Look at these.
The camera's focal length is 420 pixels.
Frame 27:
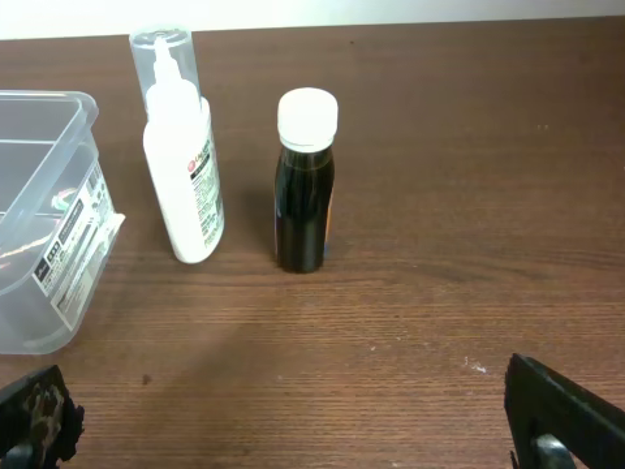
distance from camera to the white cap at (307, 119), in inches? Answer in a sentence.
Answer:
Its depth is about 8.2 inches.
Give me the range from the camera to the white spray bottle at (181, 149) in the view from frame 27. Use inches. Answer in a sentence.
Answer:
That's 8.4 inches.
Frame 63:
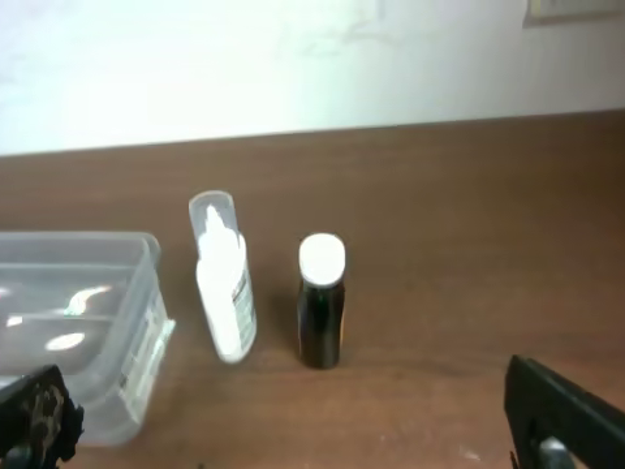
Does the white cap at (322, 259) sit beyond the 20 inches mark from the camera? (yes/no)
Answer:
No
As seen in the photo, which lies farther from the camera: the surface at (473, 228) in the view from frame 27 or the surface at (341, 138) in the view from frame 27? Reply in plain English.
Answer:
The surface at (341, 138) in the view from frame 27, by depth.
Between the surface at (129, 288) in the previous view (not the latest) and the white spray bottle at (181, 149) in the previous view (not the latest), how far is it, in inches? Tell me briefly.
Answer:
Around 4.3 inches.
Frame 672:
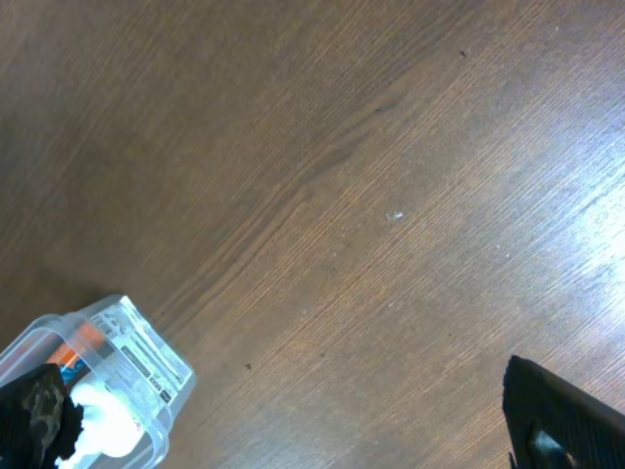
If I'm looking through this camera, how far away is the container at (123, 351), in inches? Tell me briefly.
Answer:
Depth: 12.7 inches.
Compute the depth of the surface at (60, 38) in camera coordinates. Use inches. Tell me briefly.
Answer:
About 13.1 inches.
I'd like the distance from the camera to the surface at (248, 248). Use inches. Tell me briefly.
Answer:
13.9 inches or so.
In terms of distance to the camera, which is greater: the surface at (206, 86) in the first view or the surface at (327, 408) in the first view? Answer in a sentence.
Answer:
That would be the surface at (206, 86) in the first view.
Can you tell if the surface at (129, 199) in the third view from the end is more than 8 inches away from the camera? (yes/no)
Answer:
Yes
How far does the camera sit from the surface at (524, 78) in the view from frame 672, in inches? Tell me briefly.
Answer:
12.2 inches.
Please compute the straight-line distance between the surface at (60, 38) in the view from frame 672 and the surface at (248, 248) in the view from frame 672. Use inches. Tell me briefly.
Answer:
Estimated: 9.4 inches.
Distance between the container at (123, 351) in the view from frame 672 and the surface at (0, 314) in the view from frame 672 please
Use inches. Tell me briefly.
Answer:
~6.9 inches
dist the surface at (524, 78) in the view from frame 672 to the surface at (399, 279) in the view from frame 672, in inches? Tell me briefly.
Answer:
Around 6.7 inches, point to point.
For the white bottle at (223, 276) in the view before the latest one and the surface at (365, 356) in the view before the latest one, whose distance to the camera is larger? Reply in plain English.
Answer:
The surface at (365, 356) in the view before the latest one, by depth.
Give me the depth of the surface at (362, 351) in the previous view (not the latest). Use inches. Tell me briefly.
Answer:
Close to 13.9 inches.
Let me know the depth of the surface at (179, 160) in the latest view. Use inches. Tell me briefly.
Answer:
About 13.5 inches from the camera.
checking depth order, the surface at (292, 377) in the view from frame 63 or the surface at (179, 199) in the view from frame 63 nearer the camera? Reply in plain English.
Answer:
The surface at (292, 377) in the view from frame 63, it seems.
